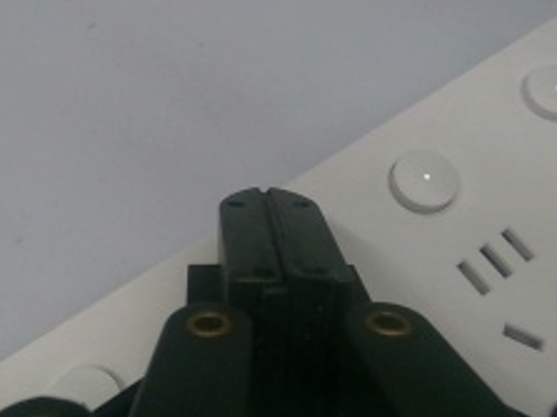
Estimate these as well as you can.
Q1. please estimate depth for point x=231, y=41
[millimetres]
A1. 171 millimetres

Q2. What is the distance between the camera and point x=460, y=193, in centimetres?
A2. 12.2 centimetres

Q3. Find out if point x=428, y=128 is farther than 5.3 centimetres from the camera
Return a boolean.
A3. true

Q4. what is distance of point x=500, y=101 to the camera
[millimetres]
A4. 134 millimetres

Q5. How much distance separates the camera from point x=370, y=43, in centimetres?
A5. 17.6 centimetres

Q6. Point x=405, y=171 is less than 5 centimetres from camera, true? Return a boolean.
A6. false

